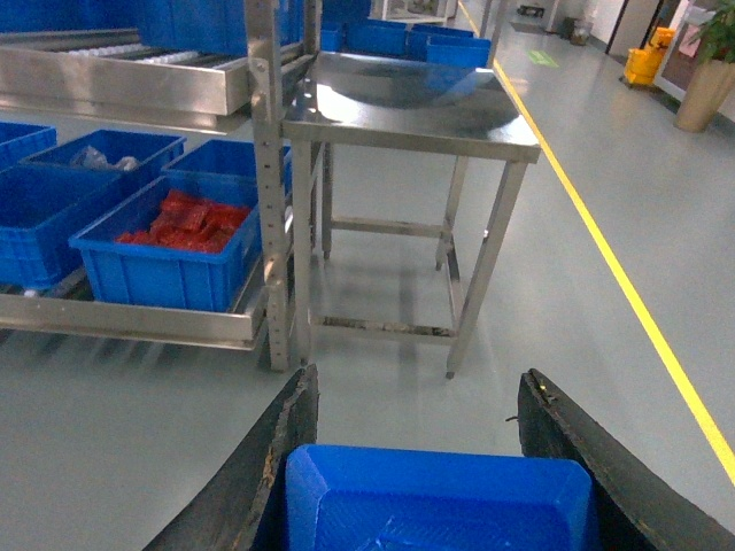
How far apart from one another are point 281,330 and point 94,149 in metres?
1.034

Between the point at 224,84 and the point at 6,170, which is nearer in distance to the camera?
the point at 224,84

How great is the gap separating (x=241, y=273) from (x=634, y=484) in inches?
46.66

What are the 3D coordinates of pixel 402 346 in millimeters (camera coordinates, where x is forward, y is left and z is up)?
(1575, -81, -200)

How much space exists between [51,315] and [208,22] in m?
0.798

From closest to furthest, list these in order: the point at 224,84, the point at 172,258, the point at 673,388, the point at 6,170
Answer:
the point at 224,84 < the point at 172,258 < the point at 6,170 < the point at 673,388

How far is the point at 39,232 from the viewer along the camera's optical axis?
1.055 meters

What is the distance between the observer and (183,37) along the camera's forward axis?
1145 millimetres

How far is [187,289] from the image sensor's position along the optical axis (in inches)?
42.01

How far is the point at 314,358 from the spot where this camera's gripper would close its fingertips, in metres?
1.428

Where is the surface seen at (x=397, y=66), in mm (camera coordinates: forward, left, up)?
(1389, -58, 666)

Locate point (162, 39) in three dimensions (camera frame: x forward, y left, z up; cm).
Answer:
(115.2, 53.9, 62.0)

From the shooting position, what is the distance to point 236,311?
1.124 meters

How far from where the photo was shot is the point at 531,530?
6.4 centimetres

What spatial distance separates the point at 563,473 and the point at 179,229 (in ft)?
4.469

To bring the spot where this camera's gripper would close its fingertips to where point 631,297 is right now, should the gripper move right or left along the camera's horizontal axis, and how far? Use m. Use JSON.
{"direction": "right", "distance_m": 1.041}

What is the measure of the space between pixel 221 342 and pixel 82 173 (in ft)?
2.382

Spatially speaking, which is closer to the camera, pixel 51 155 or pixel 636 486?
pixel 636 486

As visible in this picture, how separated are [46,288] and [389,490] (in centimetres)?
132.4

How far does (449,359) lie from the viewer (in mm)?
1431

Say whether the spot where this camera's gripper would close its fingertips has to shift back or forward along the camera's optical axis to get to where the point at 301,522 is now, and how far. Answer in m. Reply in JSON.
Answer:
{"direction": "back", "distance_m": 0.034}

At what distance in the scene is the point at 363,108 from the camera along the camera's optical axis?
1.060 metres

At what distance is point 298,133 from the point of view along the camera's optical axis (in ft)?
3.158

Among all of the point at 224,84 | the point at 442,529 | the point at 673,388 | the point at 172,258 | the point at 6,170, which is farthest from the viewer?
the point at 673,388

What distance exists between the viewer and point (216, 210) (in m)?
1.370

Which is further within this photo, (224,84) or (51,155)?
(51,155)

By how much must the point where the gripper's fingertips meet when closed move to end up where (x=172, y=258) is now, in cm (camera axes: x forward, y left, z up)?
(91.3, 45.8, 8.5)
